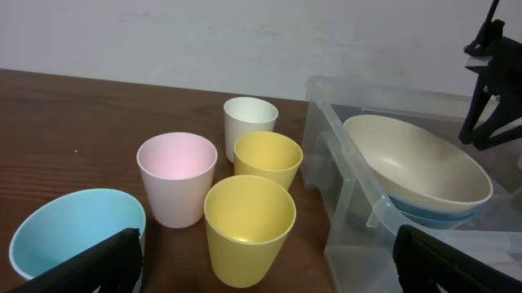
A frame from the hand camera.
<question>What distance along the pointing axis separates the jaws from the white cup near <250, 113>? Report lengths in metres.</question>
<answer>0.301 m</answer>
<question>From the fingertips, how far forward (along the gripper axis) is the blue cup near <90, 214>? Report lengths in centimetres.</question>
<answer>9.3 cm</answer>
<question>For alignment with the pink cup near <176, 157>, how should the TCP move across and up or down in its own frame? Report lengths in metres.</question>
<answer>left 0.096 m and down 0.068 m</answer>
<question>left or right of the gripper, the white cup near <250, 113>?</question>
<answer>left</answer>
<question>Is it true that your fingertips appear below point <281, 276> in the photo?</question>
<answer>no</answer>
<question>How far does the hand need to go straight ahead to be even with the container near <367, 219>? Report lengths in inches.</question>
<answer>3.3 in</answer>
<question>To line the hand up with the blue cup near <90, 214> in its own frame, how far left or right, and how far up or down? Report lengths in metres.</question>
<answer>left 0.137 m and down 0.068 m</answer>
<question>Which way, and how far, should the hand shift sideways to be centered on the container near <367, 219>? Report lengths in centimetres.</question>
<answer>right 7.9 cm</answer>
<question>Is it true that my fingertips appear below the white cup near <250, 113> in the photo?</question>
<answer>yes</answer>
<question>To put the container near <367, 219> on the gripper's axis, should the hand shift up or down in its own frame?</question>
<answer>down</answer>
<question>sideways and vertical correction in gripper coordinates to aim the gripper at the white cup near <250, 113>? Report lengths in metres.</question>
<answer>left 0.018 m and down 0.055 m</answer>
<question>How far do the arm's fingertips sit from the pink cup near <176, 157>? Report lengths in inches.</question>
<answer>8.7 in</answer>
